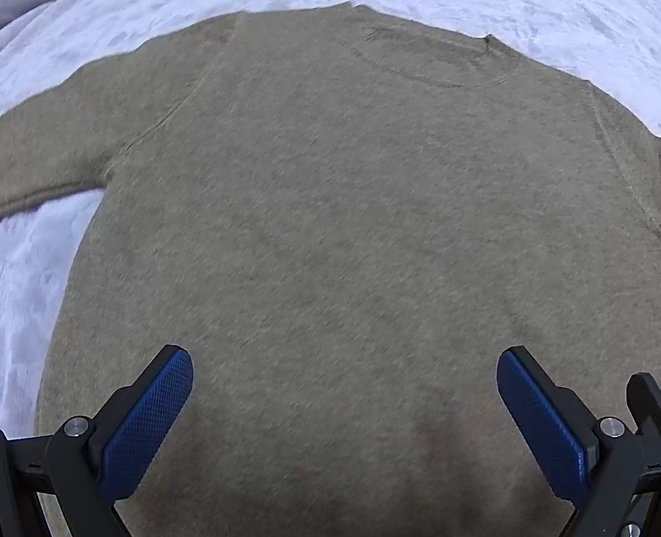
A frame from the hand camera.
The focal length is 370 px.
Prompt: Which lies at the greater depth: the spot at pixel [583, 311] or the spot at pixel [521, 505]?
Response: spot at pixel [583, 311]

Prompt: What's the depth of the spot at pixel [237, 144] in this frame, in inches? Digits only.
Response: 8

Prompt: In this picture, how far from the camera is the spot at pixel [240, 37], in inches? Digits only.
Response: 10

